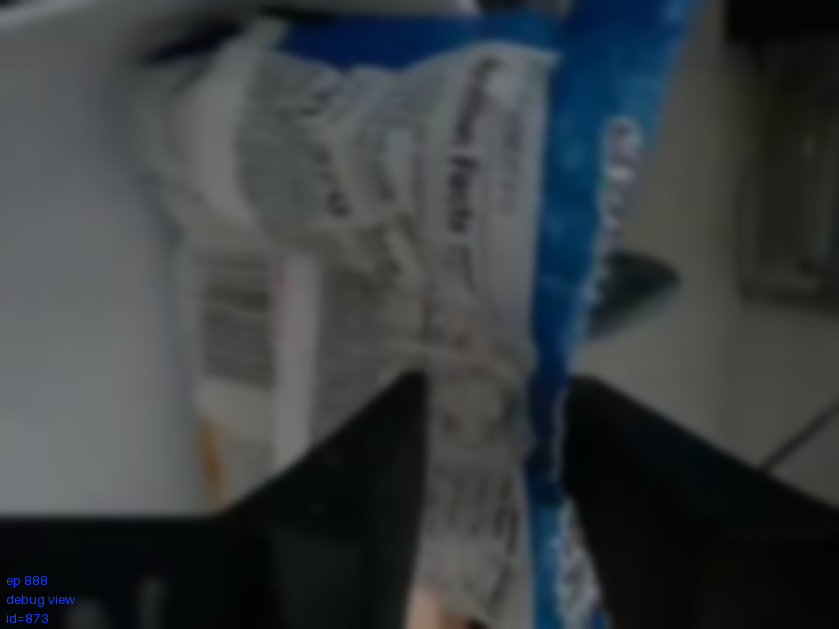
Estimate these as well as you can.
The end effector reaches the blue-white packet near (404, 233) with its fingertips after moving 0.017 m left, 0.029 m up and 0.007 m forward.
